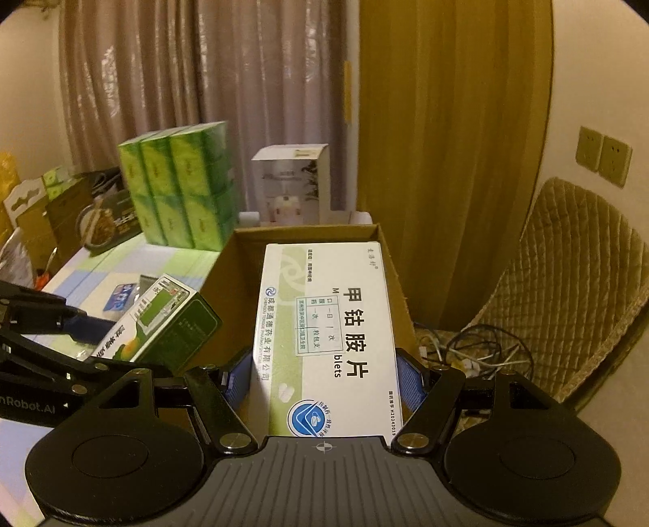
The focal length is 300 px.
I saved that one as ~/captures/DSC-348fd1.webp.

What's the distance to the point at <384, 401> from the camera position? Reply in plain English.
110 mm.
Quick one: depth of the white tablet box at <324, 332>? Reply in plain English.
The depth is 131 mm.
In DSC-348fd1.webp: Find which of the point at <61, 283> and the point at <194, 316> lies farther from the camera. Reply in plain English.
Farther: the point at <61, 283>
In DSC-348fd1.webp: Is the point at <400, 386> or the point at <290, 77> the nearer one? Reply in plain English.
Looks like the point at <400, 386>.
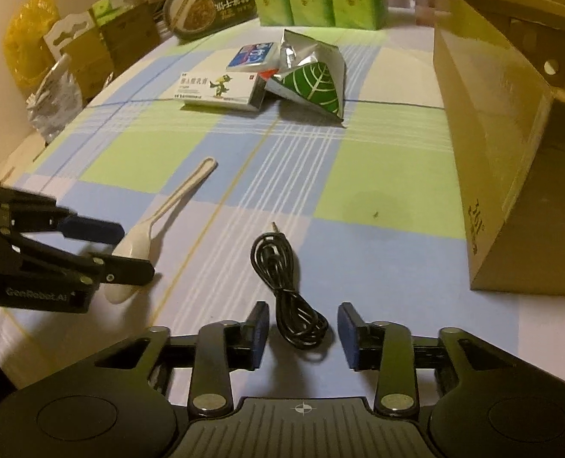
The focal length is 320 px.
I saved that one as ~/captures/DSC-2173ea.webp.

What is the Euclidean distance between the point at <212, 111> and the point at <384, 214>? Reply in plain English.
Close to 243 mm.
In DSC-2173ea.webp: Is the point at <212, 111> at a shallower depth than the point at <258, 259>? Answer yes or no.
no
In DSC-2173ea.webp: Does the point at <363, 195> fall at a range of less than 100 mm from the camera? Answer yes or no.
no
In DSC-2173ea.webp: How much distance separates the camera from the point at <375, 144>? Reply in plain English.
Around 263 mm.
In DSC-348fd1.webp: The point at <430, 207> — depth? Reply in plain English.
Maybe 719 mm.
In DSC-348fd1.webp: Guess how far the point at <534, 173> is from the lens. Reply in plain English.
That's 628 mm.
